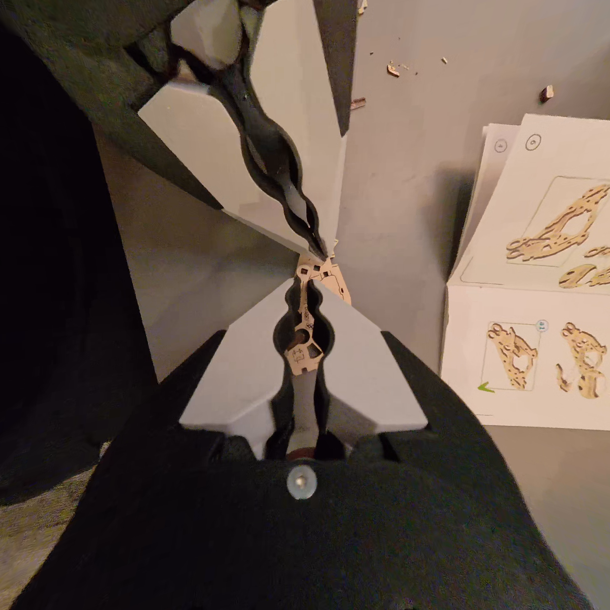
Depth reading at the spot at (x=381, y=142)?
~0.160 meters
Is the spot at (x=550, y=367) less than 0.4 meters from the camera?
yes
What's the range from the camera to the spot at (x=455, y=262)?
~0.154 meters
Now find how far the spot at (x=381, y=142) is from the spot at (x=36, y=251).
~0.221 meters
